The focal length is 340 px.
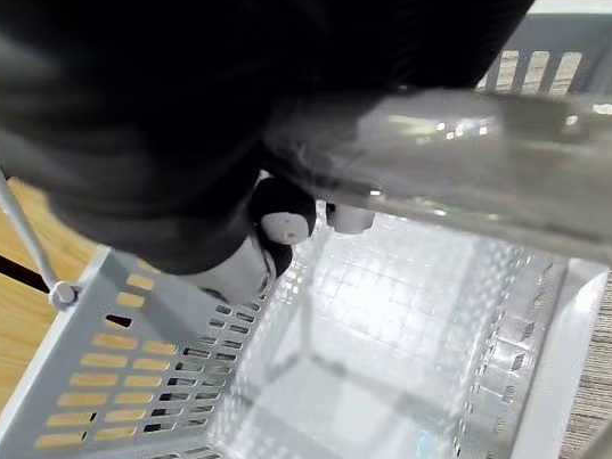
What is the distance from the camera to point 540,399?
12.4 cm

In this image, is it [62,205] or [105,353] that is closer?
[62,205]

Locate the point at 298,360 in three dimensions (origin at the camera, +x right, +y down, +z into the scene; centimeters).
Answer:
(-0.8, 13.2, 34.3)

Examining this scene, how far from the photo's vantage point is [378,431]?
0.970ft

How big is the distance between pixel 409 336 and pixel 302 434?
0.443ft

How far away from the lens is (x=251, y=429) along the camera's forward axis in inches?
13.04

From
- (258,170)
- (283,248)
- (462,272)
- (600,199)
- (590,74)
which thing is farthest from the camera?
(462,272)

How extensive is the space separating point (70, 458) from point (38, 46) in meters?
0.30

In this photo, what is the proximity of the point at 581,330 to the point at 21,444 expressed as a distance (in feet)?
1.05

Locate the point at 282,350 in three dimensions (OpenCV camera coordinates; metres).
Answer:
(-0.025, 0.125, 0.352)

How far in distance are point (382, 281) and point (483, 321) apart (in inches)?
3.60

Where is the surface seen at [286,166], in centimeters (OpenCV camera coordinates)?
(-0.5, -1.5, 8.2)

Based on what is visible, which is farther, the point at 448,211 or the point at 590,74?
the point at 590,74

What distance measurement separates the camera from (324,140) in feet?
0.23

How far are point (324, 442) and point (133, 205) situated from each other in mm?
317

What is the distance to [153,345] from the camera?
27.6 cm

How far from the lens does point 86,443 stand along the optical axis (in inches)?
9.65

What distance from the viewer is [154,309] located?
0.27m

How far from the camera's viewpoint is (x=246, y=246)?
88mm

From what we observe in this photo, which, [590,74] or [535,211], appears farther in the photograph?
[590,74]

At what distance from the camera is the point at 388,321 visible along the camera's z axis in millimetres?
328

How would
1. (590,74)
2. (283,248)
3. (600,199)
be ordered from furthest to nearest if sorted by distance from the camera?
(590,74) → (283,248) → (600,199)

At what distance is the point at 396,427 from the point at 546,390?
203 mm
